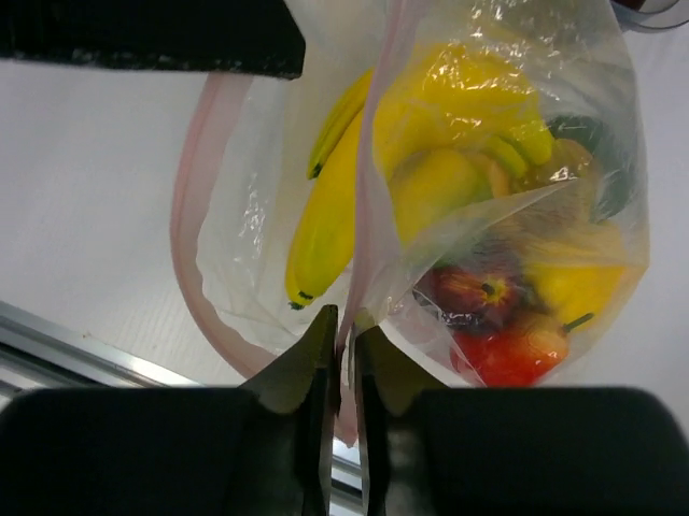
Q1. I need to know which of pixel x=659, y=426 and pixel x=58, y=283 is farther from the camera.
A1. Pixel x=58, y=283

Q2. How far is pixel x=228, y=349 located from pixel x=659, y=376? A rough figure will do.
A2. Around 34 cm

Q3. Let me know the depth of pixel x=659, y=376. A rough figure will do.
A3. Around 34 cm

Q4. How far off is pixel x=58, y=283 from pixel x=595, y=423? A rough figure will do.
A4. Around 37 cm

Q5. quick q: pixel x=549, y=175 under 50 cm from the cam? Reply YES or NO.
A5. YES

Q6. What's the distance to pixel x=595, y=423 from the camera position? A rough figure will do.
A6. Around 3 cm

